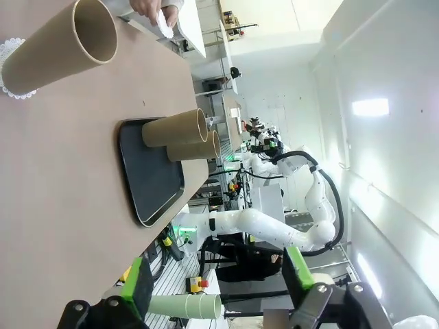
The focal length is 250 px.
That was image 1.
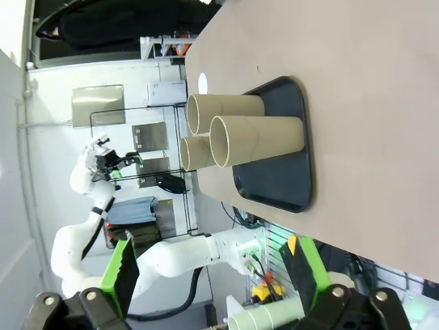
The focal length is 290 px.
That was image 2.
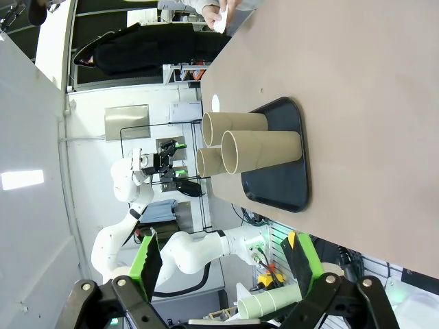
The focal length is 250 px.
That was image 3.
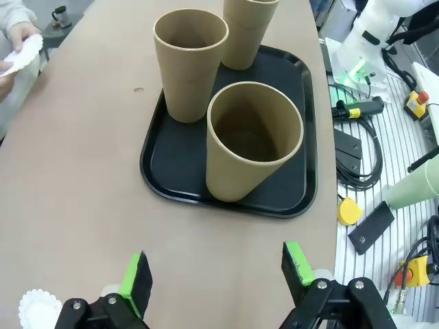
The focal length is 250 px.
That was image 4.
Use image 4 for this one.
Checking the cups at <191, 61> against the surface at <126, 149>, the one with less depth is the cups at <191, 61>.
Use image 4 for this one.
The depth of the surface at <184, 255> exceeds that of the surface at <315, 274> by 0.21 m.
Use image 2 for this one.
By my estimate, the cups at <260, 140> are 0.47 m from the camera.
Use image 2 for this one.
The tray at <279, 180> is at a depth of 0.62 m.
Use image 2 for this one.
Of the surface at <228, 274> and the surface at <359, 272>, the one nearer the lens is the surface at <359, 272>.
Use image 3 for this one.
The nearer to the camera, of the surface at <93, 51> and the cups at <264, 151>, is the cups at <264, 151>.
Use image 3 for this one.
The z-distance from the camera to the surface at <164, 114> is 4.29 m.
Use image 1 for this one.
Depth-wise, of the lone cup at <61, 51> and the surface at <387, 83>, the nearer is the lone cup at <61, 51>.
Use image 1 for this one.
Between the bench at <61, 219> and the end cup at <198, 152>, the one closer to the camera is the bench.
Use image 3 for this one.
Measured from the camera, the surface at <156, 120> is 4.24 m away.
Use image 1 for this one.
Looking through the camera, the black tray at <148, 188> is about 0.62 m away.
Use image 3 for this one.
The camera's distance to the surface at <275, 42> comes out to 0.54 m.
